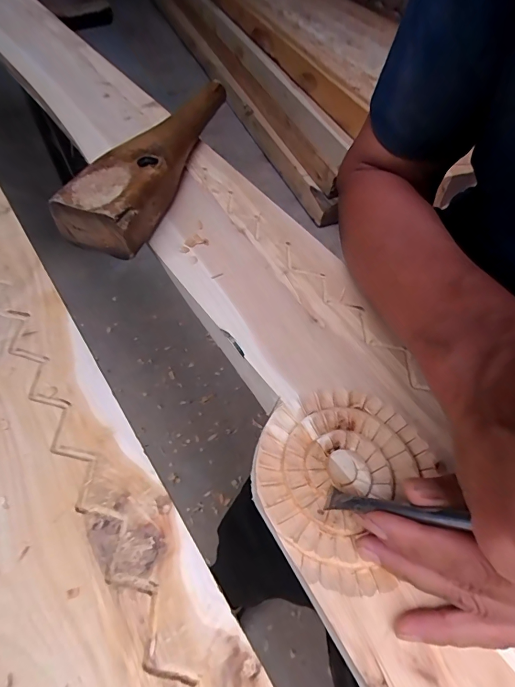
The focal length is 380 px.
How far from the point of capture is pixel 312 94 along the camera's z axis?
1260 mm

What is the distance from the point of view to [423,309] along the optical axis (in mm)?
221

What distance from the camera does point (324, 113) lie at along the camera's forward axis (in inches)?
48.57

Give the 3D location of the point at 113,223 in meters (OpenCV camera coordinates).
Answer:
(-0.109, -0.091, 0.285)

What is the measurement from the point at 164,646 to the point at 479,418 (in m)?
0.186

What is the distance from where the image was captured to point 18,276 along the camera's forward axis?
12.04 inches

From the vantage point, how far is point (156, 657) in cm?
18.5

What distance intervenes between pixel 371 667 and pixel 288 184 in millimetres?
1401

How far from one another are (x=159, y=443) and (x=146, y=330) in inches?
12.38

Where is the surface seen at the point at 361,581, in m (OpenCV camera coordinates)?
(0.059, 0.134, 0.212)

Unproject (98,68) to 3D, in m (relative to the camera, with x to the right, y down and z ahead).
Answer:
(-0.217, -0.377, 0.515)

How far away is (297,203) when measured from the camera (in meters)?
1.386

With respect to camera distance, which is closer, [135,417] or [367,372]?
[367,372]

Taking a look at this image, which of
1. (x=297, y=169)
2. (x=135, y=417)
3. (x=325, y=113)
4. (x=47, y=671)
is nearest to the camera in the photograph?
(x=47, y=671)

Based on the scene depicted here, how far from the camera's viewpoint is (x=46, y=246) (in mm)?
1204

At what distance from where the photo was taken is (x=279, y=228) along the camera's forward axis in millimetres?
352

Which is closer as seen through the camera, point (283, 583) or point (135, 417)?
point (283, 583)

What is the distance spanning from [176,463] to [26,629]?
2.130 ft

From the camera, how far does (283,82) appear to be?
137.6 centimetres

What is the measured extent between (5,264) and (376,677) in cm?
37.6

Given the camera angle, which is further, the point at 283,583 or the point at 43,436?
the point at 283,583

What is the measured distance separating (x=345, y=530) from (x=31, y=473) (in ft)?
0.625

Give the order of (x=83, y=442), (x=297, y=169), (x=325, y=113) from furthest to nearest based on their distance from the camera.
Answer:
(x=297, y=169), (x=325, y=113), (x=83, y=442)
